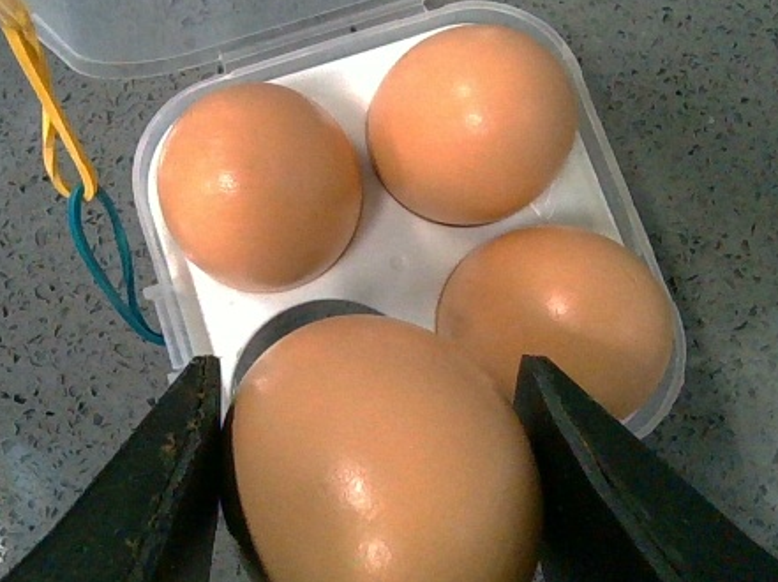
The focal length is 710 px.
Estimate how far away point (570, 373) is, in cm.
12.6
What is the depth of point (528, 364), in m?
0.095
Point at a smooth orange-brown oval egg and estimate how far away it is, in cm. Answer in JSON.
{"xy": [380, 496], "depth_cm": 7.7}
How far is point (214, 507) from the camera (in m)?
0.092
